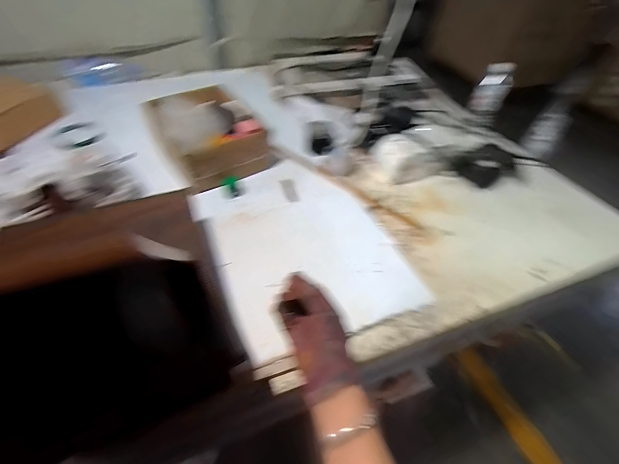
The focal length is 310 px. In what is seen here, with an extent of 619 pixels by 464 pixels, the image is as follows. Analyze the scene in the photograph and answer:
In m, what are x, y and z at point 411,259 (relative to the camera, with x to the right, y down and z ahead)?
(0.237, 0.063, 0.729)

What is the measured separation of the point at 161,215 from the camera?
0.636 meters

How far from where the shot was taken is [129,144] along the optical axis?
3.015 feet

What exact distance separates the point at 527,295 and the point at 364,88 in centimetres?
91.1

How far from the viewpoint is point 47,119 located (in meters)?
1.033

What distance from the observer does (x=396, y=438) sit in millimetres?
1461

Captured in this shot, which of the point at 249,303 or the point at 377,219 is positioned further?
the point at 377,219

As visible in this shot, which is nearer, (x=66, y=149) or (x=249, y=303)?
(x=249, y=303)

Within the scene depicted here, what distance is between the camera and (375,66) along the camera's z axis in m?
1.374

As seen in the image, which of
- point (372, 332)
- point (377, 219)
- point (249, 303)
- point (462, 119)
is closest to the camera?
point (372, 332)

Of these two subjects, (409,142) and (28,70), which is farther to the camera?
(28,70)

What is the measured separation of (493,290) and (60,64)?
184.2 centimetres

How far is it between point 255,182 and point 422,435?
1375 mm

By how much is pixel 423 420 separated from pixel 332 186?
1245 mm

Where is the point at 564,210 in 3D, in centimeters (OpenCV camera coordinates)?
(68.7, -5.8, 84.3)

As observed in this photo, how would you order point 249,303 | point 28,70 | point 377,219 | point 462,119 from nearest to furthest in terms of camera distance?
point 249,303 < point 377,219 < point 462,119 < point 28,70

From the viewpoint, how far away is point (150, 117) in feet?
2.976

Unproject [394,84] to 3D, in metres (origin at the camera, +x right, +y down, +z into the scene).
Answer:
(0.337, -0.585, 1.243)

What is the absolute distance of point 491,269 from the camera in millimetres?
708

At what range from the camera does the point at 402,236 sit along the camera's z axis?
784mm

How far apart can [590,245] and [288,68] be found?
1.167 m

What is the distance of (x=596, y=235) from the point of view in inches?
30.30

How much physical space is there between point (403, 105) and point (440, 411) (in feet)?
4.432
